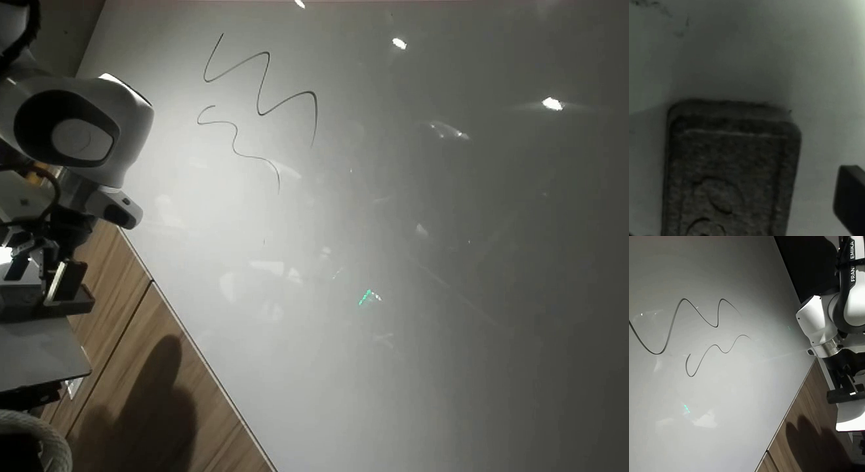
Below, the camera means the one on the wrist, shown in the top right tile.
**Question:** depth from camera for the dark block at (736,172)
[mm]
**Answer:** around 159 millimeters

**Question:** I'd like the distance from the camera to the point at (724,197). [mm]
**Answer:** around 161 millimeters

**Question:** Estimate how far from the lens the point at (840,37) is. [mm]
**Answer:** around 175 millimeters

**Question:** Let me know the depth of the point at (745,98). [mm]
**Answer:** around 175 millimeters

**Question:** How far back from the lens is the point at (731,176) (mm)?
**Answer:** around 159 millimeters

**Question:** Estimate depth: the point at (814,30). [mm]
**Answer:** around 172 millimeters

